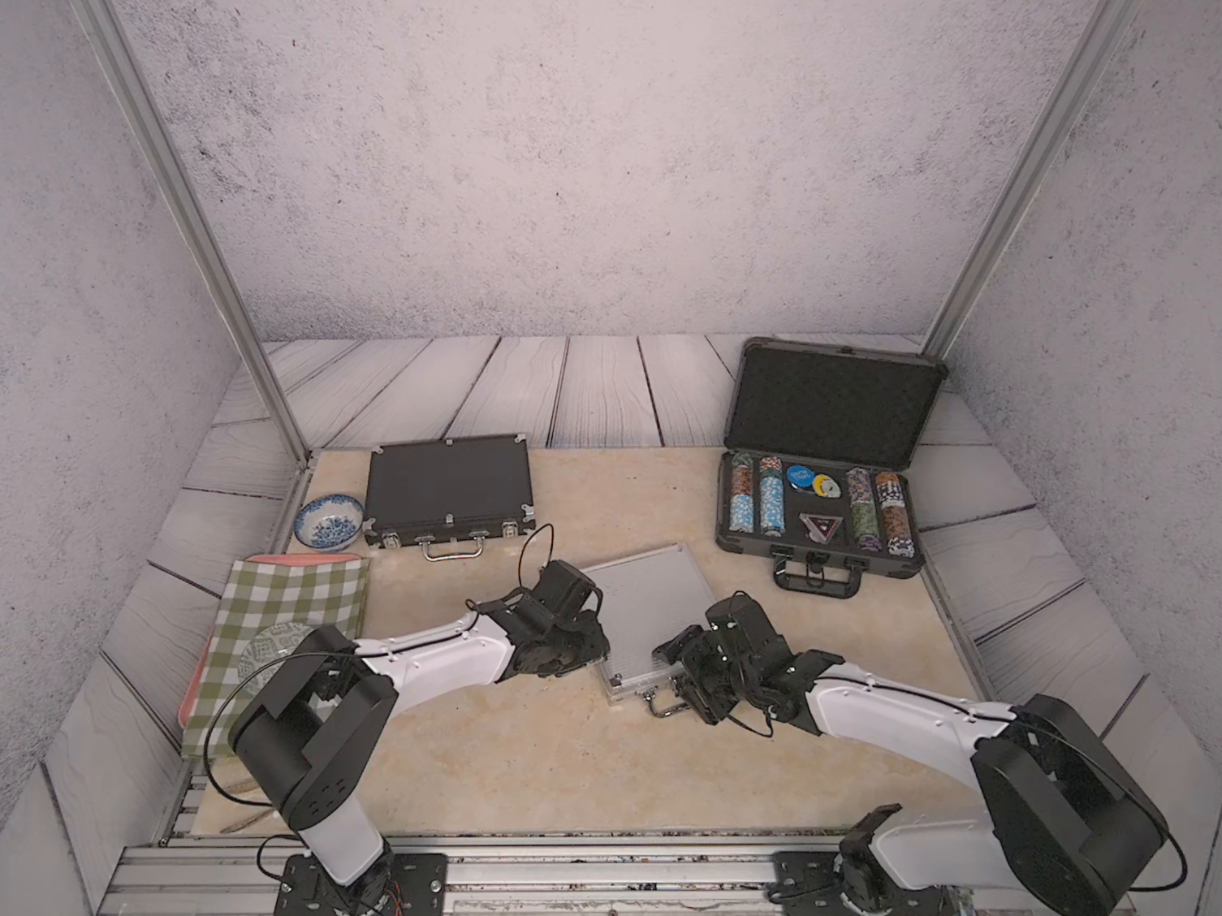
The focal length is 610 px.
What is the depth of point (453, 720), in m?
0.89
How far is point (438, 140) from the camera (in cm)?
84.4
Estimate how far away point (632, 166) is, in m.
0.87
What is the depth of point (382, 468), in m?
1.14
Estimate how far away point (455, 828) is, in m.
0.80
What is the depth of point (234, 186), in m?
0.88
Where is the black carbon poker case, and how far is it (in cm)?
(452, 494), 108.7 cm
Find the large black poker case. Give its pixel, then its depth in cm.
(815, 481), 110.0 cm
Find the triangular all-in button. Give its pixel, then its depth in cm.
(822, 529), 104.6 cm
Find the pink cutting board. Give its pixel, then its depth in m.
(284, 556), 1.074 m
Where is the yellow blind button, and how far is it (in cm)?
(822, 485), 109.9 cm
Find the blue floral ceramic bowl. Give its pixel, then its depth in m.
(330, 522), 1.104 m
